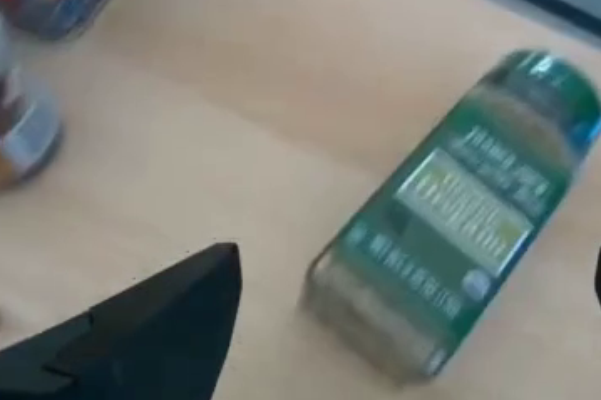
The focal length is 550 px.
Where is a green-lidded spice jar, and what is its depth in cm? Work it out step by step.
Location: (407, 273)
Edge pixels: (404, 161), (523, 253)
Apparent size = √((523 − 404)² + (253 − 161)²) = 150 px
Real size ≈ 4.1 cm
Depth = focal length × real size / apparent size = 550 × 4.1 / 150 = 15.0 cm
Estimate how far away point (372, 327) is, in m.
0.139
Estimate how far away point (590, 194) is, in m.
0.206
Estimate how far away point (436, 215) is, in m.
0.145
